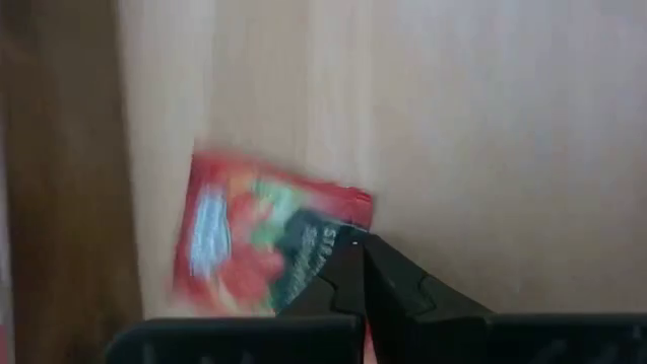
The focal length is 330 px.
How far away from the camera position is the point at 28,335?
131 millimetres

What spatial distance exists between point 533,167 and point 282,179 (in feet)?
0.274

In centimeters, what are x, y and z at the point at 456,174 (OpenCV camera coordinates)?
(4.1, -0.2, 10.1)

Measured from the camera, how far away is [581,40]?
8.8cm

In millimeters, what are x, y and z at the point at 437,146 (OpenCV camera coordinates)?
(36, -11, 104)

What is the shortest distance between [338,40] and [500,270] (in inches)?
3.65

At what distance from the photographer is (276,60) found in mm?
129

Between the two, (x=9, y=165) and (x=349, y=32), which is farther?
(x=9, y=165)

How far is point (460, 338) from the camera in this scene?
0.041 m

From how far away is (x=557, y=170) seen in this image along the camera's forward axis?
9.0cm

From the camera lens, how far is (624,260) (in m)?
0.083

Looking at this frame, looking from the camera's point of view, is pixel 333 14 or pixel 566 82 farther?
pixel 333 14

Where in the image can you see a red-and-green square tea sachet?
[265, 241]

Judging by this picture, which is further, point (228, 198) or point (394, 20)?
point (228, 198)

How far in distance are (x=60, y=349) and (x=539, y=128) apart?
196 mm

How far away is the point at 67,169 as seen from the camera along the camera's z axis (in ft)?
0.491

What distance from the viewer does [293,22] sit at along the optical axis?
12.5 cm
